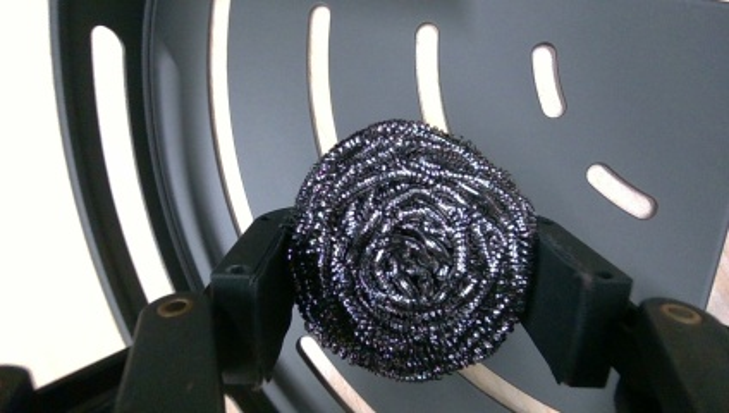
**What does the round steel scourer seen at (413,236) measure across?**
roughly 4.8cm

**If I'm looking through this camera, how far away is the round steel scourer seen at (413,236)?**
roughly 6.7cm

